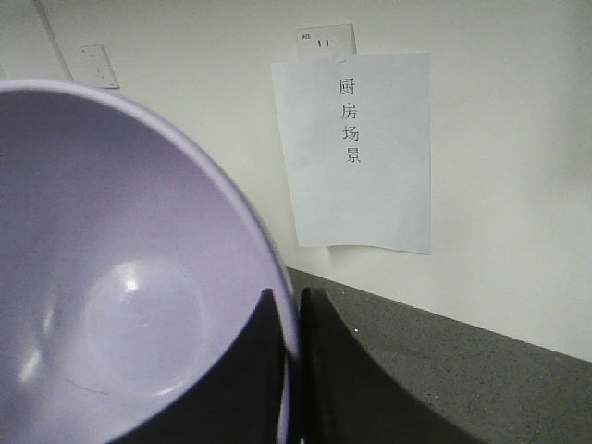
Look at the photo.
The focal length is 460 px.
The lavender bowl at (x=120, y=277) is how far from the paper sheet at (x=355, y=147), in cm? Roughly is fine. Reply in plain English.
=> Looks like 52 centimeters.
What's the camera depth reading for the lavender bowl at (x=120, y=277), in cm? Roughly is fine. Reply in plain English.
=> Close to 16 centimeters.
How far is the surface at (x=97, y=106) located from the surface at (x=319, y=406), in cm? Roughly is fine. Reply in plain English.
=> Straight line: 9 centimeters.
How much is the distance from the surface at (x=110, y=162) to the surface at (x=33, y=381), in cm? Roughly is fine. Reply in plain English.
=> Estimated: 8 centimeters.
Would you say the surface at (x=97, y=106) or the paper sheet at (x=355, y=147) is farther from the camera? Reply in plain English.
=> The paper sheet at (x=355, y=147) is more distant.
Give me the range from the camera to the surface at (x=508, y=43). Give it in cm. Roughly is fine. Reply in plain English.
=> 49 centimeters or so.
